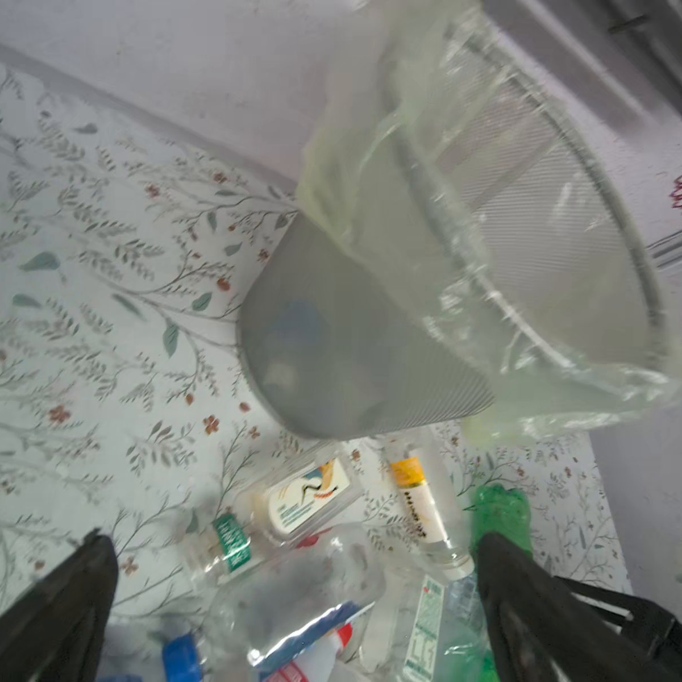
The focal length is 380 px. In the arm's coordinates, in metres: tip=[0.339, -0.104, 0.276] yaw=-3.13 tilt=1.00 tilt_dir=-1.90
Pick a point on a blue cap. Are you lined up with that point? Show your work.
Blue cap: pixel (181, 649)
Spot straight below the gripper: (142, 544)
Gap right in the picture ≈ 0.031 m
Gap up in the picture ≈ -0.062 m
Picture right, in the arm's axes = (cos(yaw), sin(yaw)) = (cos(-3.13), sin(-3.13)) = (-1.000, -0.012)
Picture up, in the arm's axes = (-sin(yaw), cos(yaw)) = (0.012, -1.000)
Move = gap right * picture right + gap up * picture up = 0.031 * (-1.000, -0.012) + (-0.062) * (0.012, -1.000) = (-0.032, 0.062) m
Goal = tip + move = (0.339, -0.104) + (-0.032, 0.062) = (0.307, -0.042) m
Length of the move = sqrt((-0.032)^2 + 0.062^2) = 0.070 m
Lined up (within 0.02 m)? 0.070 >= 0.02, so no
